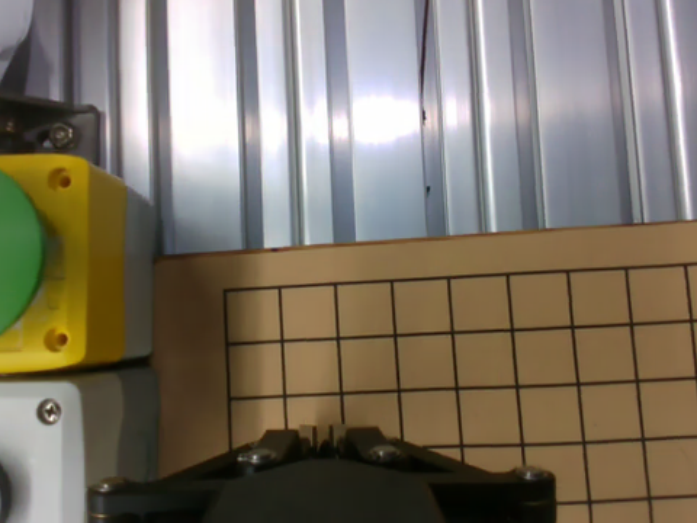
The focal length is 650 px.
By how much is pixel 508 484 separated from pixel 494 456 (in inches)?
6.01

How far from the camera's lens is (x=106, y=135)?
286 mm

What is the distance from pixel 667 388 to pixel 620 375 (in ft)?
0.060

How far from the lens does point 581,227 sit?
0.271 meters

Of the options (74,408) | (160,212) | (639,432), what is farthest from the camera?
(160,212)

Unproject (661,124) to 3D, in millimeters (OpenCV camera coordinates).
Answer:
(130, -57, 277)

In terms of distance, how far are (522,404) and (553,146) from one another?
108 millimetres

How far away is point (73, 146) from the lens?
0.280 m

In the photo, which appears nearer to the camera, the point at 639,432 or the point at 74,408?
the point at 74,408

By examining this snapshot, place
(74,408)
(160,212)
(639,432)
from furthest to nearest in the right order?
(160,212) > (639,432) > (74,408)

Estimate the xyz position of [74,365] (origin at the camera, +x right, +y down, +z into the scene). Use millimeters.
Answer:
(-91, 34, 216)

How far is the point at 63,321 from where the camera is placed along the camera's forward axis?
0.695 ft

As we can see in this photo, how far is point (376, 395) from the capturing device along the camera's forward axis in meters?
0.268

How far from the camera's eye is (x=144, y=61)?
289mm

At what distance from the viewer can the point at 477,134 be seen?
281mm

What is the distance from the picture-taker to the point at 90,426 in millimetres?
209

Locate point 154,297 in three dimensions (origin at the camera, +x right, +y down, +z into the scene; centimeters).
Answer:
(-8.2, 1.5, 27.5)

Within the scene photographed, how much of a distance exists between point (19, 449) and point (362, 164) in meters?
0.167

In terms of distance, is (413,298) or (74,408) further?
(413,298)

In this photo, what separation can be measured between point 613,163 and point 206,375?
191 millimetres

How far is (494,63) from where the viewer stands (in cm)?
28.3

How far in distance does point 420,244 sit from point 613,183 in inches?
3.32
